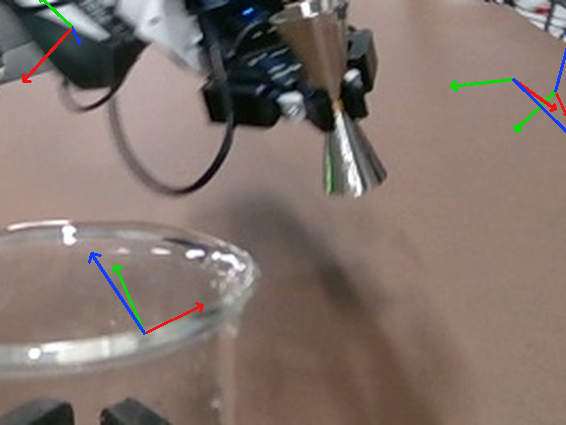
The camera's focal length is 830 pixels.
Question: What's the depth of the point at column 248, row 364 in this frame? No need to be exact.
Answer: 60cm

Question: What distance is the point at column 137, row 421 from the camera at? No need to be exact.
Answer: 10cm

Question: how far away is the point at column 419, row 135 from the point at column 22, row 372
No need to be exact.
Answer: 81cm

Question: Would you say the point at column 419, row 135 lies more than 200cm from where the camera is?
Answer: No

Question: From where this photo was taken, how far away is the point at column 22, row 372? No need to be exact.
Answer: 9cm

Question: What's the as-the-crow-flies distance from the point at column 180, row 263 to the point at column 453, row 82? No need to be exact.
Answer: 89cm

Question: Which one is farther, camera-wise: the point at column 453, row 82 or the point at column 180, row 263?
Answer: The point at column 453, row 82

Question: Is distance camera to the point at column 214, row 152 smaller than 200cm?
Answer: Yes

